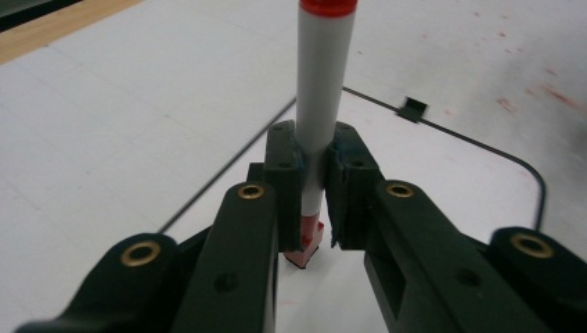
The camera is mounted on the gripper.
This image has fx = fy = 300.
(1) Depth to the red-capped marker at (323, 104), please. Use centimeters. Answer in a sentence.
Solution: The z-distance from the camera to the red-capped marker at (323, 104) is 8 cm.
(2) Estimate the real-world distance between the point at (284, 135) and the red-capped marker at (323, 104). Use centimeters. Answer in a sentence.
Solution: From the point at (284, 135) to the red-capped marker at (323, 104) it is 2 cm.
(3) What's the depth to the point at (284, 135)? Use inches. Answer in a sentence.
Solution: Along the camera's viewing axis, the point at (284, 135) is 4 in out.
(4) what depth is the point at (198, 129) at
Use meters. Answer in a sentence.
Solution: The point at (198, 129) has a depth from the camera of 0.20 m.
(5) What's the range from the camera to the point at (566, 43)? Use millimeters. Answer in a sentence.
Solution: In this image, the depth of the point at (566, 43) is roughly 268 mm.
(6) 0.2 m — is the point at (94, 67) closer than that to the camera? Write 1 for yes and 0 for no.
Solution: 0
